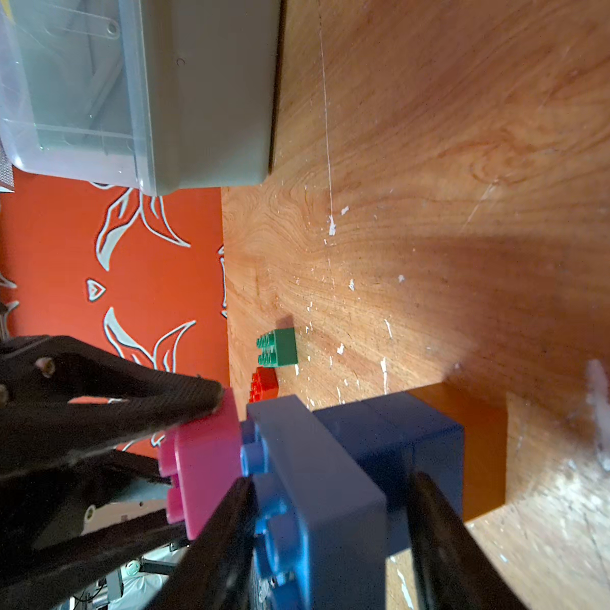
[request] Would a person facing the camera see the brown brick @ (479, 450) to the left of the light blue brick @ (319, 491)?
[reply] yes
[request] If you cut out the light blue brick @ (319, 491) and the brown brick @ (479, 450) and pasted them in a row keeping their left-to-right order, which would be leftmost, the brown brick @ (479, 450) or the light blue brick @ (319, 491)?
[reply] the light blue brick
